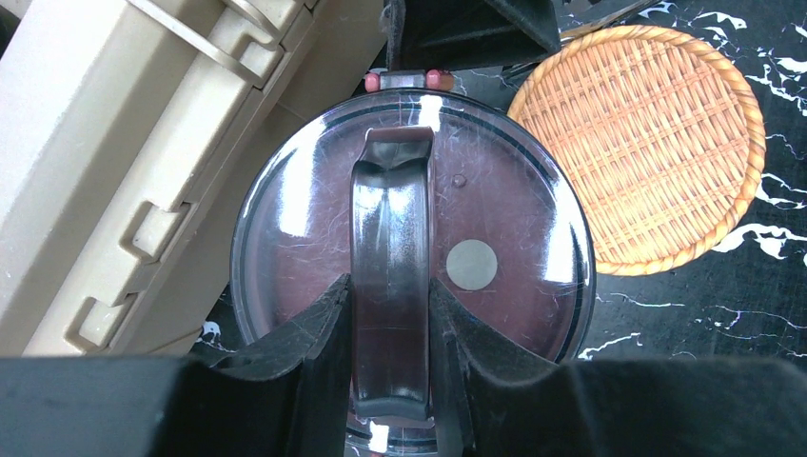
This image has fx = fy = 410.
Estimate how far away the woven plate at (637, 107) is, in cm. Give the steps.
Actual size ≈ 17.4 cm
Edge pixels: (591, 34), (712, 246)
Apparent size = sqrt((712 - 591)^2 + (246 - 34)^2) = 244 px
Distance = focal length * actual size / apparent size = 410 * 17.4 / 244 = 29.2 cm
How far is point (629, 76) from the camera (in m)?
0.298
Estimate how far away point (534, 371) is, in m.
0.068
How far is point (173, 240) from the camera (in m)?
0.184
